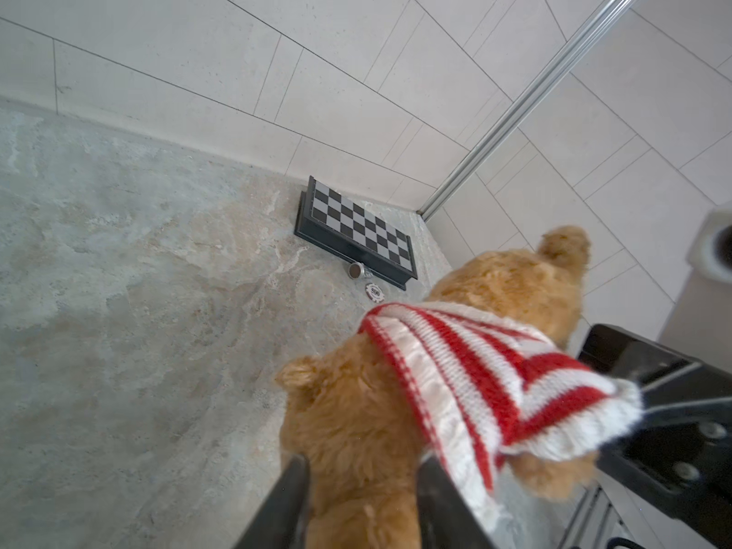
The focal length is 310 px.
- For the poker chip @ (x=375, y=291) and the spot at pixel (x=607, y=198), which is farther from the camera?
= spot at pixel (x=607, y=198)
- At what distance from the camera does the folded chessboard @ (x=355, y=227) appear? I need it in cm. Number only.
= 57.8
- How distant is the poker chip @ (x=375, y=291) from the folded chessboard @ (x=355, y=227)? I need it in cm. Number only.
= 11.9
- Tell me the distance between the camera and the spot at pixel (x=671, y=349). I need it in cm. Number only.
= 17.6
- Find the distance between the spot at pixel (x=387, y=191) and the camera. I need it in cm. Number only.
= 82.0
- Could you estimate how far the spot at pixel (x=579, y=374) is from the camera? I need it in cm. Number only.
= 11.8
